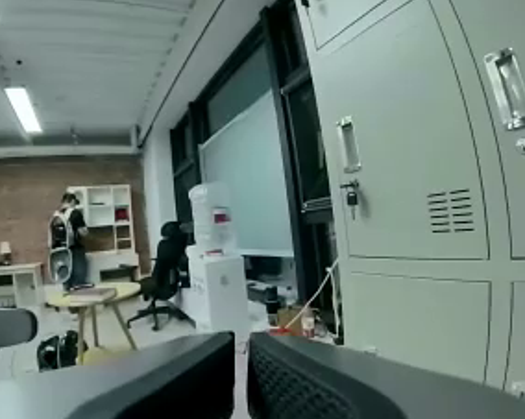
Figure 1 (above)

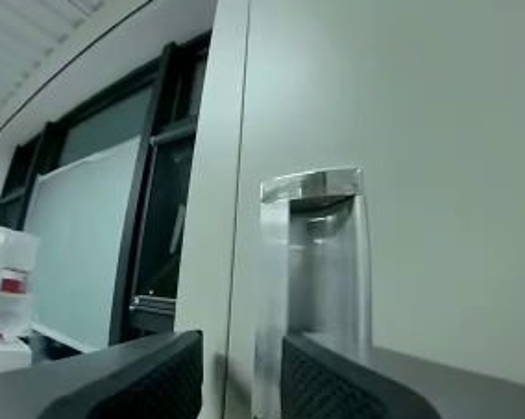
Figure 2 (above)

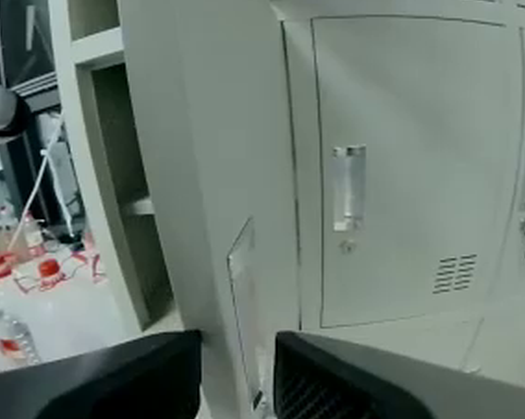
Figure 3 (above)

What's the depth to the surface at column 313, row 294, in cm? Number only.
39
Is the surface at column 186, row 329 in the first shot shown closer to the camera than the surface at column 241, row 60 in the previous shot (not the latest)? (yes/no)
no
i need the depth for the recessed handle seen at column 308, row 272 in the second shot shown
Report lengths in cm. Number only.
10
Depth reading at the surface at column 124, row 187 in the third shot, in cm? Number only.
40
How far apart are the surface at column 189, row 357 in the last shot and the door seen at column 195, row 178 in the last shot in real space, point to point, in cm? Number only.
6
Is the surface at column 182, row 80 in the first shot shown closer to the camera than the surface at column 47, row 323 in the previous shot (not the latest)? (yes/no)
no
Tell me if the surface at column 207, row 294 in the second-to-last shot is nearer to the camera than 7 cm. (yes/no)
no
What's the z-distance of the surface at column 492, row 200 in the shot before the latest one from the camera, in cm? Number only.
8
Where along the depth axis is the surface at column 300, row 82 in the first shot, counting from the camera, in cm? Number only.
160
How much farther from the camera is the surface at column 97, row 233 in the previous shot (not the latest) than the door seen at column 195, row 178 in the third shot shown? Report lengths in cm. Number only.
135
